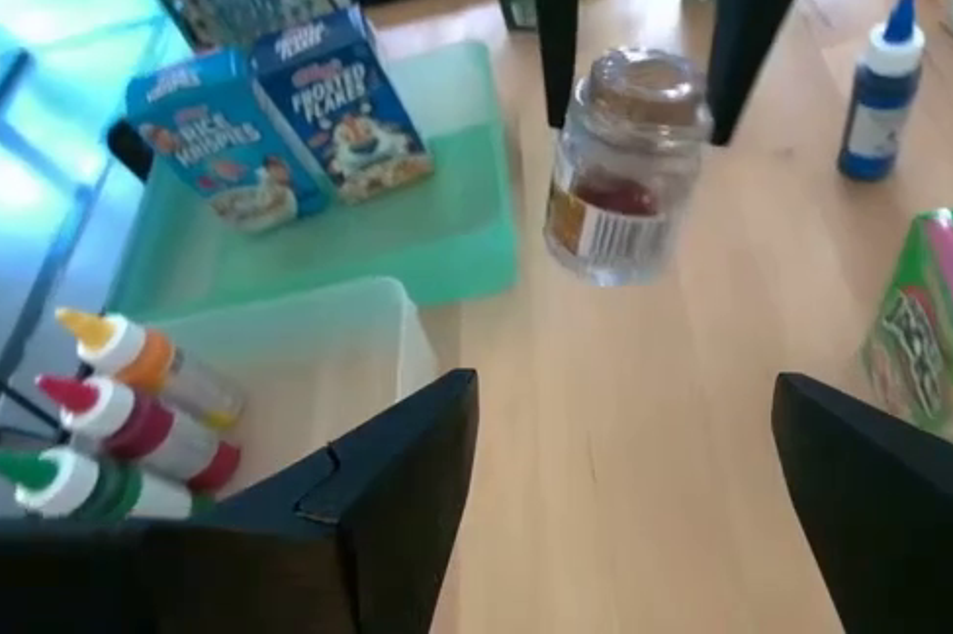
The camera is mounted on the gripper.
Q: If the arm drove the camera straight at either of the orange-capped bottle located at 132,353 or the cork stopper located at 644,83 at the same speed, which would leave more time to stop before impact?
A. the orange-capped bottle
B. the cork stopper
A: A
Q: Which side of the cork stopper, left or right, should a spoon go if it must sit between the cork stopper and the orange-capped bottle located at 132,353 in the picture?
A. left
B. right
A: A
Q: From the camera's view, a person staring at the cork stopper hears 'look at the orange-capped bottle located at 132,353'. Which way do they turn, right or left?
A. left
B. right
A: A
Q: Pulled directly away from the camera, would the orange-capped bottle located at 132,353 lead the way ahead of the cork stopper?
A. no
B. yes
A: B
